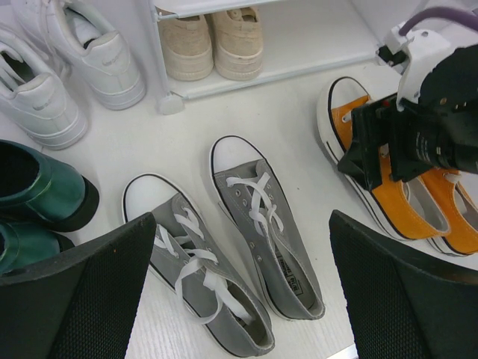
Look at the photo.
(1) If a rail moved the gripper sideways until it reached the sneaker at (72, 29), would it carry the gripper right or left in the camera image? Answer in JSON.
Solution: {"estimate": "left"}
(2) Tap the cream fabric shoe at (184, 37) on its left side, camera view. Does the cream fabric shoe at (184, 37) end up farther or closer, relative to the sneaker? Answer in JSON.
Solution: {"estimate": "farther"}
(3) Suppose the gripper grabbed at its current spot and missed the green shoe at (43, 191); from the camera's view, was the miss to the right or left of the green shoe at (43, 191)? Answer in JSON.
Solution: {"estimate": "right"}
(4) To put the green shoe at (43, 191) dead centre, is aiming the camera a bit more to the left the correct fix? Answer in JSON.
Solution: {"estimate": "yes"}
